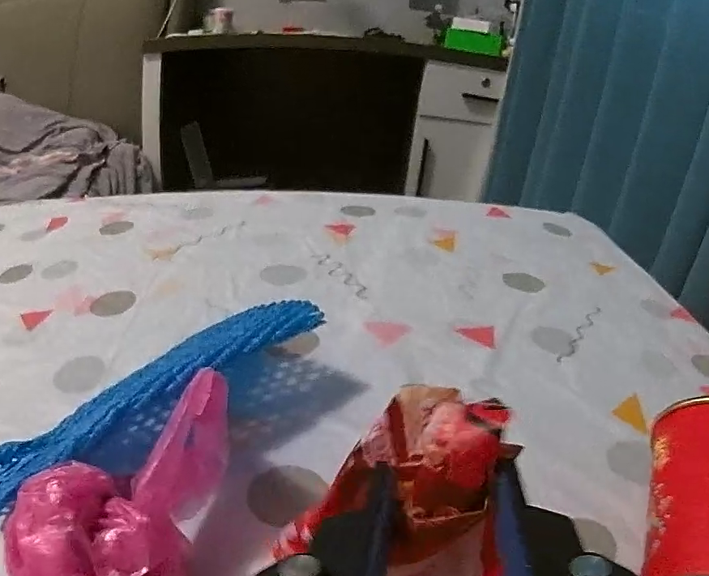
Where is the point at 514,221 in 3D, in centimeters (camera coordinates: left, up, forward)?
(-15.6, 6.8, 46.9)

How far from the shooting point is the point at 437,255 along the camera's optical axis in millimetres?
378

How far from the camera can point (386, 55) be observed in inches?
45.16

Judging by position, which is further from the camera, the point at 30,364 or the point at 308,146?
the point at 308,146

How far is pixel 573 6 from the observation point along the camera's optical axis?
2.610 feet

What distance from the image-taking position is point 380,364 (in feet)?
0.835

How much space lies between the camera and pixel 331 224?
16.57 inches

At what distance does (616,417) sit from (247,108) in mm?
1415

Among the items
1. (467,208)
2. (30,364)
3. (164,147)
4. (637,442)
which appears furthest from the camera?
(164,147)

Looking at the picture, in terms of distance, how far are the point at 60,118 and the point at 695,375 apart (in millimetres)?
1581

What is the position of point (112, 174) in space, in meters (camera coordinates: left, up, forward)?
(0.602, 0.291, 1.094)

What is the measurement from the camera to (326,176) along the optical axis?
1.417m

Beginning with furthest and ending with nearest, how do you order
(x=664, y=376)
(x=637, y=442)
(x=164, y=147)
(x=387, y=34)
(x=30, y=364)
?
(x=387, y=34), (x=164, y=147), (x=664, y=376), (x=30, y=364), (x=637, y=442)

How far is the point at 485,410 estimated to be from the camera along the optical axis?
11.8 cm

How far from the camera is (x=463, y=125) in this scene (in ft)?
3.945

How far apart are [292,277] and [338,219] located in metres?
0.114

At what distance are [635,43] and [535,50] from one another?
1.312 ft

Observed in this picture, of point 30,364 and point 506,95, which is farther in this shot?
point 506,95

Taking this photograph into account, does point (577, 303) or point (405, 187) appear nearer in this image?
point (577, 303)

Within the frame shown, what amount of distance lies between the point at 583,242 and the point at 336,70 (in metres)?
1.023

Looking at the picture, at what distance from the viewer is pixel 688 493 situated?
127 millimetres

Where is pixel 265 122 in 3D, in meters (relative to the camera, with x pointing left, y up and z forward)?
(0.279, 0.497, 1.418)

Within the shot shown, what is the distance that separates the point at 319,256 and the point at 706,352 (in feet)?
0.964
